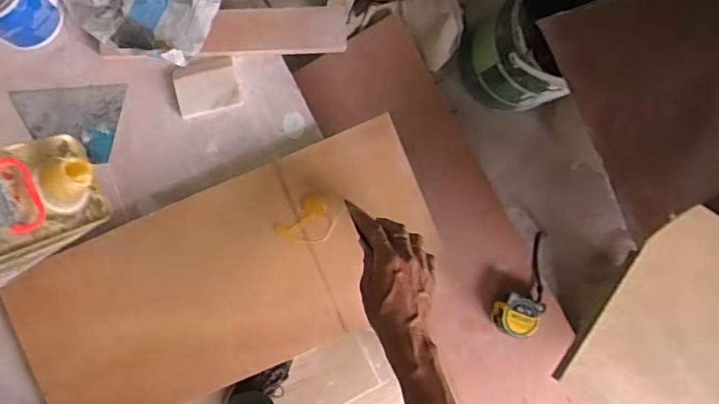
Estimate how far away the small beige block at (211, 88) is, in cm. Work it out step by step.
Endpoints: (174, 96), (238, 78)
Real span ≈ 8.5 cm
Span in the image = √((238 − 174)² + (96 − 78)²) = 66 px
Focal length ≈ 540 px
Distance from the camera = focal length × real span / span in the image = 540 × 8.5 / 66 = 69.5 cm
